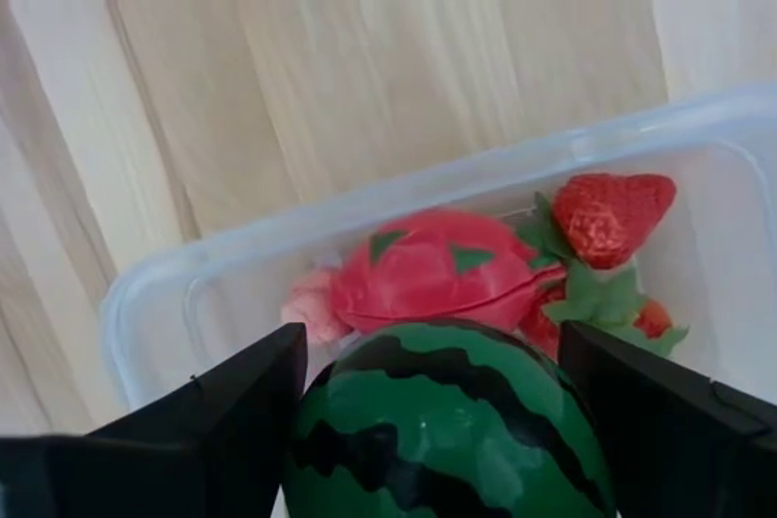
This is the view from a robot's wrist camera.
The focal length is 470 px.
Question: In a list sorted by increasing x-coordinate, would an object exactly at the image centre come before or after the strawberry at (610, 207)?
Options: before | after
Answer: before

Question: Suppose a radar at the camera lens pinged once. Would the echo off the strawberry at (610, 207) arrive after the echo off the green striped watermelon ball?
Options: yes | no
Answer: yes

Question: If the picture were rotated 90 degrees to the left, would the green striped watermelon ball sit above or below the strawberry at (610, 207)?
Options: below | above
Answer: below

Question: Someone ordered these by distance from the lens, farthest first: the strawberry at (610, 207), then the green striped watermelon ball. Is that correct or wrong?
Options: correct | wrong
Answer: correct

